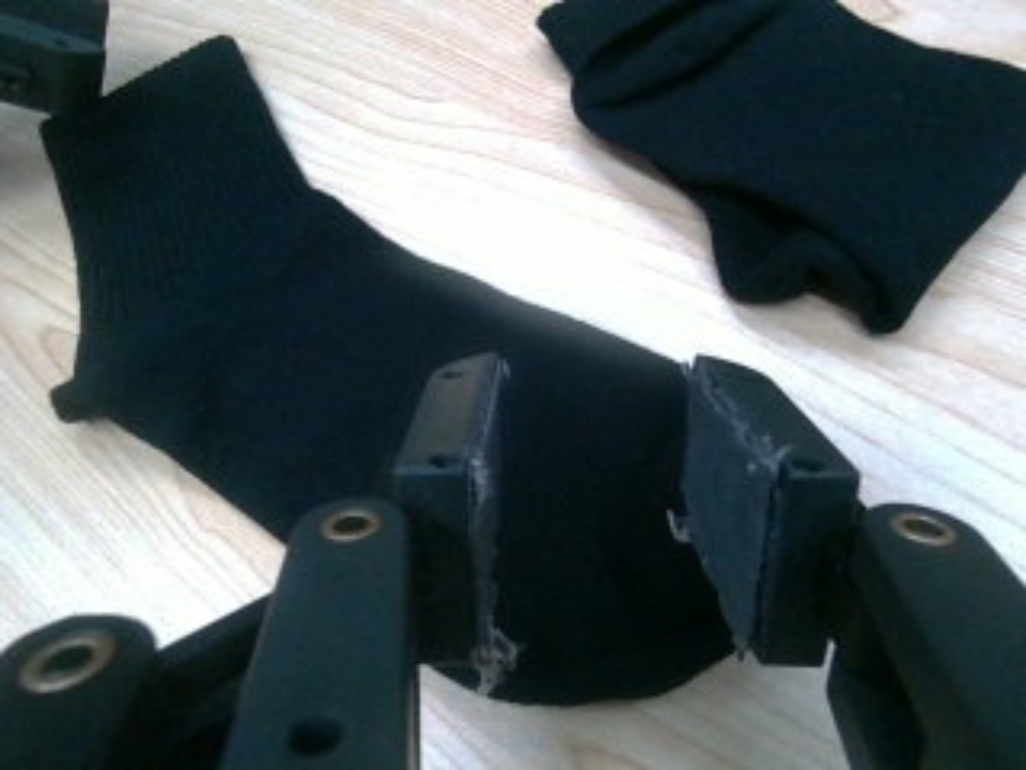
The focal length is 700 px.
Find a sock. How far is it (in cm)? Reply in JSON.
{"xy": [848, 139], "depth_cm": 17.3}
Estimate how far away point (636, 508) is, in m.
0.140
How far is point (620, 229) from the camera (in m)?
0.187
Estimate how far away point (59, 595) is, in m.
0.162
